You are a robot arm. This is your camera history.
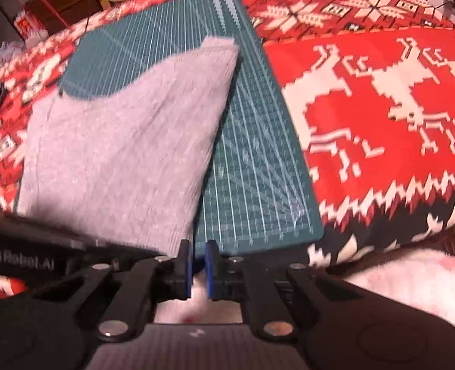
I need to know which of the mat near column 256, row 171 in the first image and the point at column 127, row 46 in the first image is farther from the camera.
the point at column 127, row 46 in the first image
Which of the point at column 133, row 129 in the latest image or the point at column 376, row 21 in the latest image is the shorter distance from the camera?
the point at column 133, row 129 in the latest image
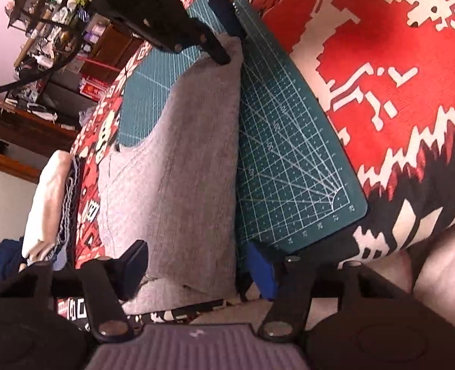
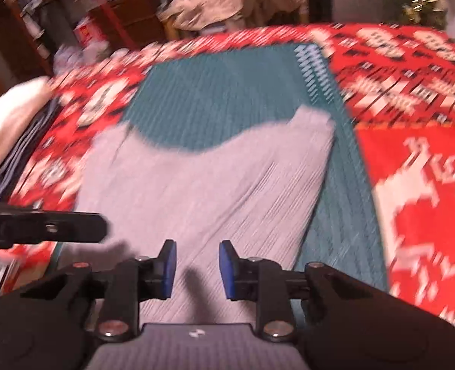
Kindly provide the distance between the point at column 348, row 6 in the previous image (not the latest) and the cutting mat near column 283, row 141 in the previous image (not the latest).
12.9 centimeters
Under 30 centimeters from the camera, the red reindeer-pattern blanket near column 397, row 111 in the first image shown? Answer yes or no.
yes
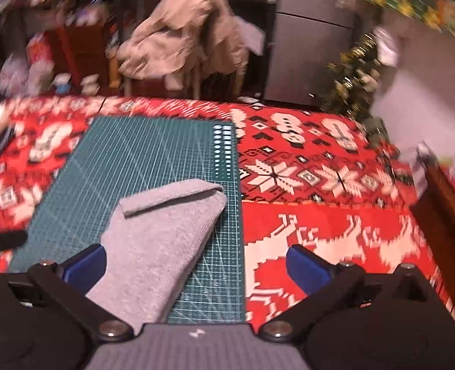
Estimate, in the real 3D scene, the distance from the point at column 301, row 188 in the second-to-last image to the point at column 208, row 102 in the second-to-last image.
19.5 centimeters
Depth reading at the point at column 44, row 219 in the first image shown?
20.9 centimeters
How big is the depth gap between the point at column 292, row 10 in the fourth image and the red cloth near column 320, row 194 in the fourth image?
94.9 centimeters
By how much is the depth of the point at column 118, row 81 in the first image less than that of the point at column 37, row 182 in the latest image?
8.6 centimeters
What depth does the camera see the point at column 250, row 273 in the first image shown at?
8.8 centimeters
